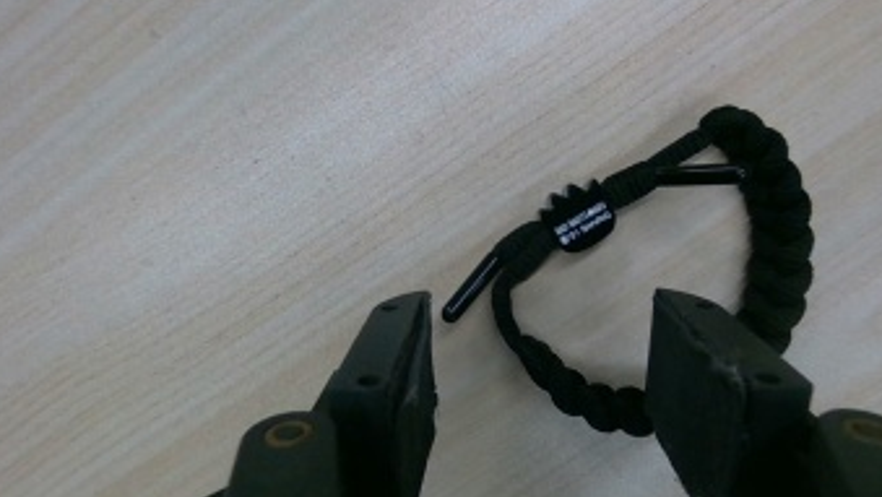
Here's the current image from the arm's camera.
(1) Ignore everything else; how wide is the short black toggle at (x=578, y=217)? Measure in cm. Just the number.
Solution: 1.3
